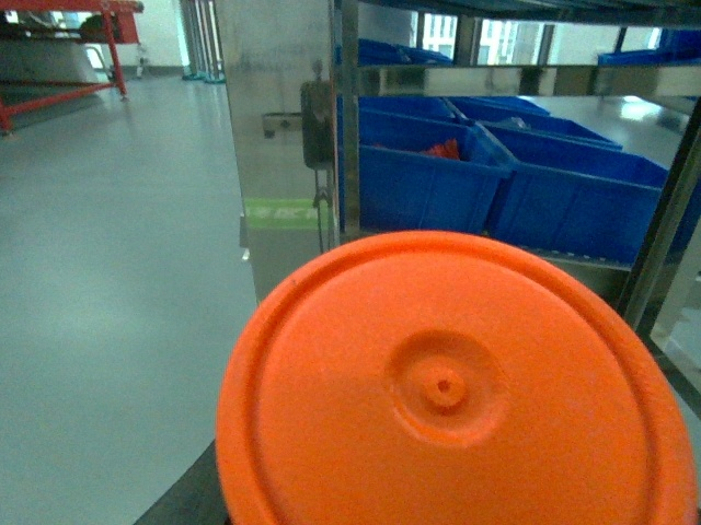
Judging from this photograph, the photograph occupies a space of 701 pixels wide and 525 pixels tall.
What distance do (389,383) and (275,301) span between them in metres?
0.024

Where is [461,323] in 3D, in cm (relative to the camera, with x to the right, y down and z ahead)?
(1.7, 0.8, 7.3)

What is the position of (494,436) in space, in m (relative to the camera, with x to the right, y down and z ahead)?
(0.021, 0.026, 0.069)

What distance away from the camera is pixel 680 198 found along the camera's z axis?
740mm

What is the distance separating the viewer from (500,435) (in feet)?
0.225

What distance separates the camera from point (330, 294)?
0.077m

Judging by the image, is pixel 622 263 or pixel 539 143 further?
pixel 539 143

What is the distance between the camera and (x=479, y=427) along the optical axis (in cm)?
6.9

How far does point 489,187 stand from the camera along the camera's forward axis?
843 mm

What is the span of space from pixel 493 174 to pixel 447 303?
31.65 inches

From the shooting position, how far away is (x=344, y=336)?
7.5cm

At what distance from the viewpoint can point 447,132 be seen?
109.9cm

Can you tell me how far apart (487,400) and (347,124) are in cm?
65.0

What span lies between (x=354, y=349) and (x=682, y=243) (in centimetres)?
85.7

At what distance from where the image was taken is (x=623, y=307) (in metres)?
0.890

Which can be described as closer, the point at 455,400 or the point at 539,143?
the point at 455,400

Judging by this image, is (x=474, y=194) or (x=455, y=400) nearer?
(x=455, y=400)
